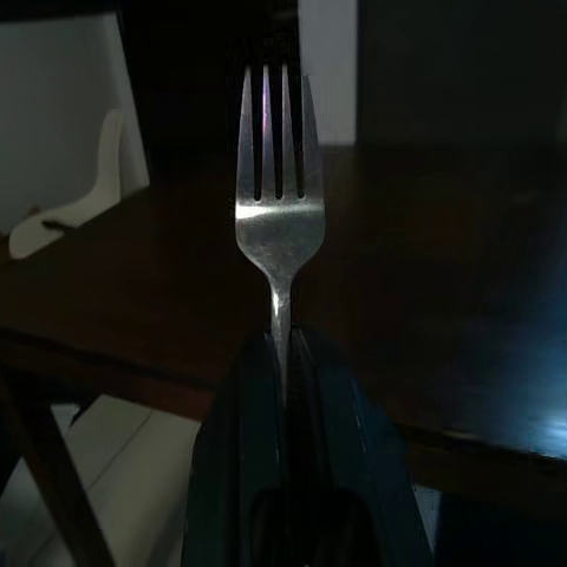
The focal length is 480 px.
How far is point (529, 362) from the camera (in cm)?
30.1
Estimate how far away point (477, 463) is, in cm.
26.0
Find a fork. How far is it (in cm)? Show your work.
Location: (279, 227)
Endpoints: (236, 235), (324, 235)
Apparent size = 324 - 236 = 88 px
Actual size ≈ 2.2 cm
Depth = focal length * actual size / apparent size = 480 * 2.2 / 88 = 12.0 cm
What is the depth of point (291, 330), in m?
0.10
